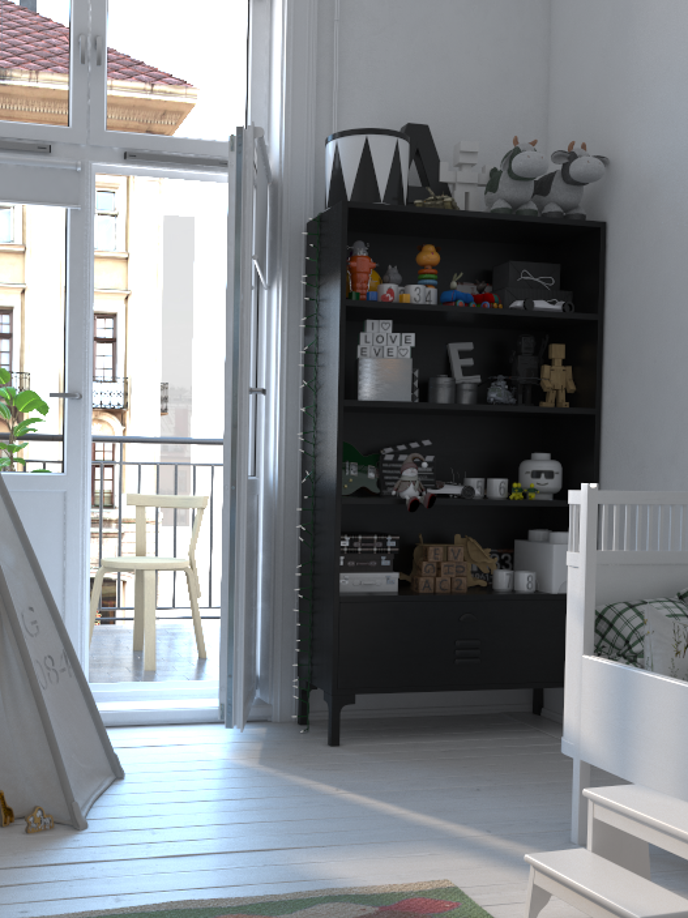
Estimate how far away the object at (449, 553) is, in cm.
390.8
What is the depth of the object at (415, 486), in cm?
361.7
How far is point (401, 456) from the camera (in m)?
3.87
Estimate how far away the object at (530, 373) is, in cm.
392.3
